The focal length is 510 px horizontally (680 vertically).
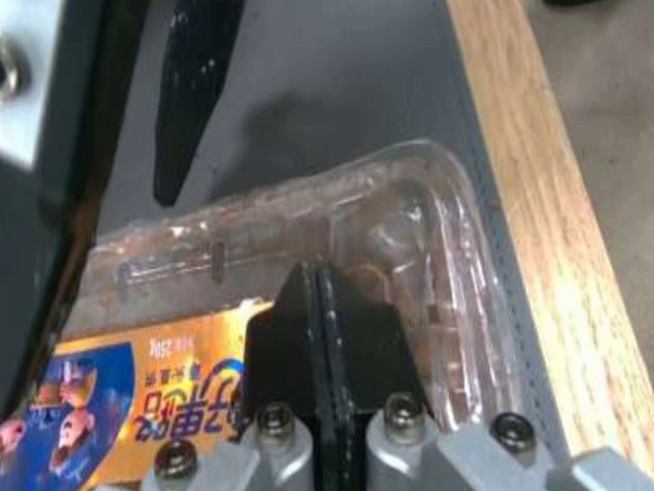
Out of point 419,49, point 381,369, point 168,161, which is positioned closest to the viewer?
point 381,369

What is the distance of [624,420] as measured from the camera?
12.5 centimetres

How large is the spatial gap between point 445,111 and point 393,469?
4.38 inches

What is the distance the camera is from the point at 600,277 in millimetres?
140

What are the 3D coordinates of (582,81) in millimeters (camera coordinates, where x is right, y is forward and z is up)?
(498, 1055, 242)

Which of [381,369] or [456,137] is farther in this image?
[456,137]

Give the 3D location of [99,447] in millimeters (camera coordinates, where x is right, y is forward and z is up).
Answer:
(-73, 155, -49)

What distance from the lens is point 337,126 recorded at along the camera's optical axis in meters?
0.189

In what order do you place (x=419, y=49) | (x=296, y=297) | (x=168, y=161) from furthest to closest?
(x=419, y=49) → (x=168, y=161) → (x=296, y=297)

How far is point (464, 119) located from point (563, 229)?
0.043 metres

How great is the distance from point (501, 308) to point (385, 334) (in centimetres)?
4.5

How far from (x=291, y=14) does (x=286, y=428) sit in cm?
16.5

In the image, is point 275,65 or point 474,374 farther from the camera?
point 275,65

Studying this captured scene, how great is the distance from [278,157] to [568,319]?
0.104 m

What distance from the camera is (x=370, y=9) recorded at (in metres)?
0.209

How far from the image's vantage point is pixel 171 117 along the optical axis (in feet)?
0.503

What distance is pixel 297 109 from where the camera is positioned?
0.650 feet

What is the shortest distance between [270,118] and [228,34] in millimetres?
52

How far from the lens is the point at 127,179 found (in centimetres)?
20.5

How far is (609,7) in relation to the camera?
1.097 meters

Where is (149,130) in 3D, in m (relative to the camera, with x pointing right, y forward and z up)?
(-0.077, 0.213, 0.037)

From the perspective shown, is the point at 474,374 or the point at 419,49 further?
the point at 419,49

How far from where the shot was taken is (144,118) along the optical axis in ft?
0.714
